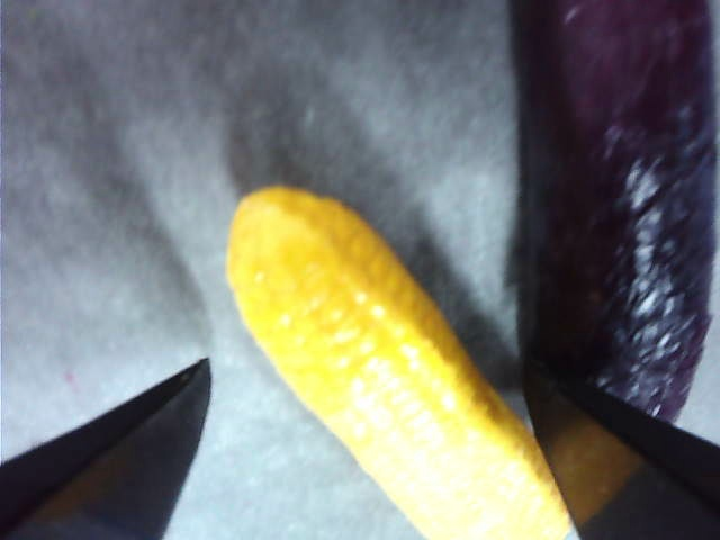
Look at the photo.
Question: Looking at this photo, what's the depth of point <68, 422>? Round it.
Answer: roughly 14 centimetres

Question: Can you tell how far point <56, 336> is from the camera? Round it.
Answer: roughly 13 centimetres

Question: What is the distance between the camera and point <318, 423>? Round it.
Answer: roughly 15 centimetres

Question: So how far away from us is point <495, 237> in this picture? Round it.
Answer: roughly 13 centimetres

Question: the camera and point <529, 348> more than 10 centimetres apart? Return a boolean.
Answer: true

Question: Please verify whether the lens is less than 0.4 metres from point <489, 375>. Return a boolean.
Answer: true

